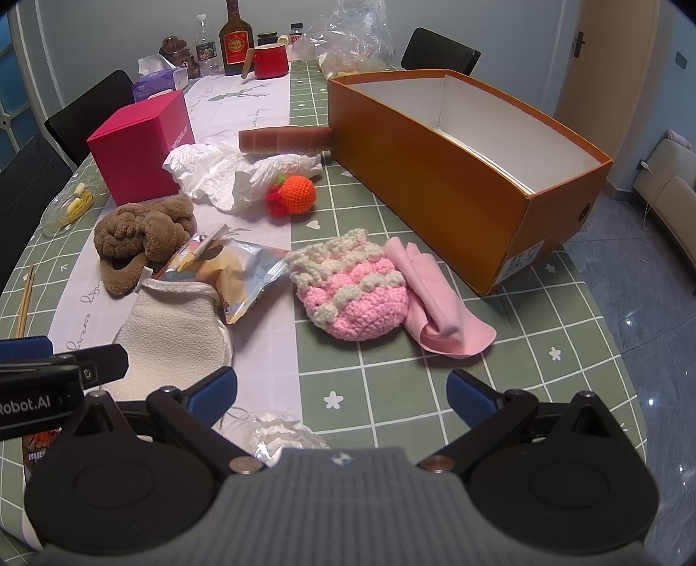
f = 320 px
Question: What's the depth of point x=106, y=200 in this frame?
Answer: 39.5 cm

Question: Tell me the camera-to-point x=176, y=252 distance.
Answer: 29.0 cm

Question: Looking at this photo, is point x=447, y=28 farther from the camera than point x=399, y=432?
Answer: Yes

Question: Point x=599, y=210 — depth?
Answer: 160.6 cm

